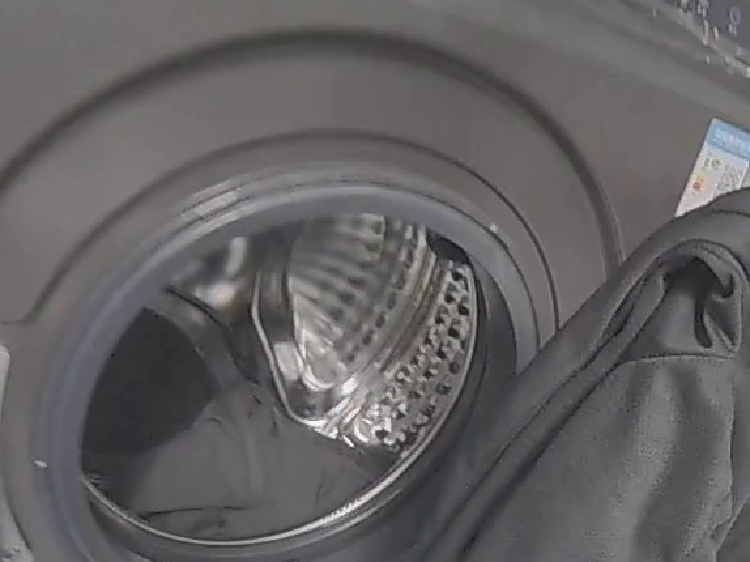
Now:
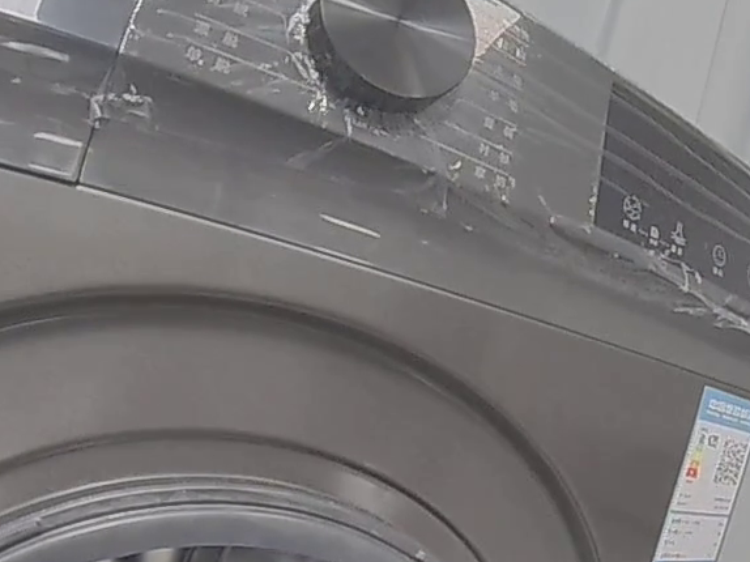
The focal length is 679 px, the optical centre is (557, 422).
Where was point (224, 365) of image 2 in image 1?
[368, 85]
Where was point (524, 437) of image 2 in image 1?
[573, 147]
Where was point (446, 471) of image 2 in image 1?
[514, 168]
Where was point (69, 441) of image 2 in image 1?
[258, 140]
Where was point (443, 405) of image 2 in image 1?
[517, 119]
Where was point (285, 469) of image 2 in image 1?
[404, 162]
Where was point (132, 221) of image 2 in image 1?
out of view
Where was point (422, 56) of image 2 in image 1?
out of view
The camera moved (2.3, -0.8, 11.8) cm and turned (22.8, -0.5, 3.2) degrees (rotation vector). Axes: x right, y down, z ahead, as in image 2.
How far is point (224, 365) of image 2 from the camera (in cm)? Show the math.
Match in image 1: (368, 85)
Lens distortion: too large to triangulate
Depth by eye ≈ 22.7 cm
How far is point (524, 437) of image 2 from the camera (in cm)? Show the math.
Match in image 1: (573, 147)
Lens distortion: too large to triangulate
Depth by eye ≈ 30.8 cm
